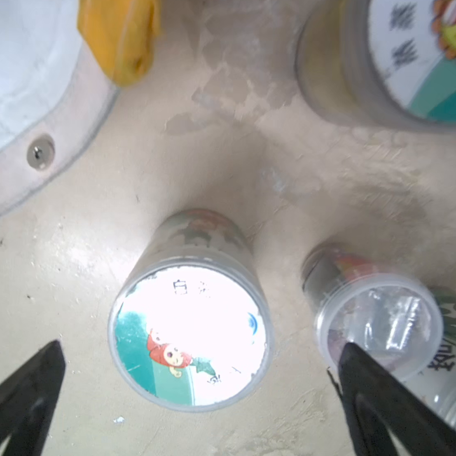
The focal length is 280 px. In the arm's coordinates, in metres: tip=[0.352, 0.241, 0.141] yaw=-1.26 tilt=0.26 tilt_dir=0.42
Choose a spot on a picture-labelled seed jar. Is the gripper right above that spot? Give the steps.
Picture-labelled seed jar: at (188, 323)
Going straight down, the gripper lands at: (206, 299)
Error right in the picture ≈ -0.008 m
Error up in the picture ≈ -0.013 m
Picture right, in the arm's axes = (cos(yaw), sin(yaw)) = (cos(-1.26), sin(-1.26)) = (0.306, -0.952)
Picture up, in the arm's axes = (-sin(yaw), cos(yaw)) = (0.952, 0.306)
Move = error right × picture right + error up × picture up = -0.008 × (0.306, -0.952) + (-0.013) × (0.952, 0.306) = (-0.015, 0.004) m
New position = tip + move = (0.352, 0.241) + (-0.015, 0.004) = (0.337, 0.245) m
Distance to move = √((-0.015)² + 0.004²) = 0.016 m
Lined up (within 0.02 m)? 0.016 < 0.02, so yes
